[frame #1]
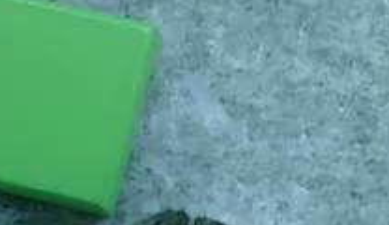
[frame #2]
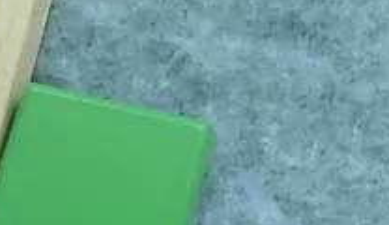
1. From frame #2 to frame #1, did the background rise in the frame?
yes
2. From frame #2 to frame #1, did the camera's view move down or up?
down
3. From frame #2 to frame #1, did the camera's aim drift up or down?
down
